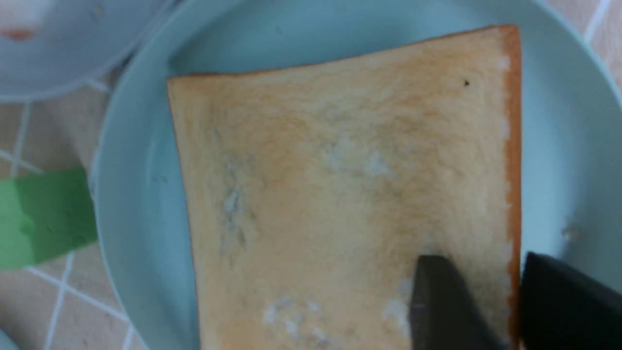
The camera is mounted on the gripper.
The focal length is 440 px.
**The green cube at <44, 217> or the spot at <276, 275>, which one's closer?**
the spot at <276, 275>

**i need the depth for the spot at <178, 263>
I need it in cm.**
~18.7 centimetres

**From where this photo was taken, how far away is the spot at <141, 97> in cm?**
~17.0 centimetres

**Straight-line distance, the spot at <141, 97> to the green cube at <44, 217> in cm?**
~5.9 centimetres

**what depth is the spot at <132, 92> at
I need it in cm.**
~16.8 centimetres

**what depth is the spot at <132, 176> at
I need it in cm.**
~17.9 centimetres

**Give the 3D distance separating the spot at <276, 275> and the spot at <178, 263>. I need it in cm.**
~6.6 centimetres

